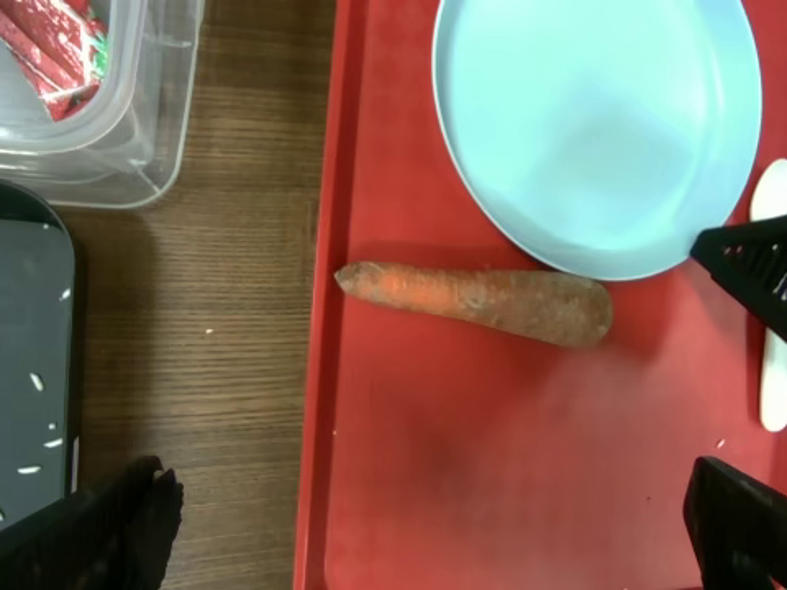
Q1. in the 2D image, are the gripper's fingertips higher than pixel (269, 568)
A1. yep

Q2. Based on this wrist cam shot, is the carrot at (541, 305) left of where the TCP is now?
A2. nope

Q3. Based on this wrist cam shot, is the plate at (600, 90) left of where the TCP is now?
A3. nope

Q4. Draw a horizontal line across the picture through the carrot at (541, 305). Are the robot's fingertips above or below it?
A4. below

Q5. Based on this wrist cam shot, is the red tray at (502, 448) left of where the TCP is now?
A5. nope

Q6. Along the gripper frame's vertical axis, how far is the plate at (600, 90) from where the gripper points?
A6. up by 2 inches

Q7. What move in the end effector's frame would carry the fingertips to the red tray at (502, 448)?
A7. right by 1 inch, down by 4 inches and forward by 5 inches

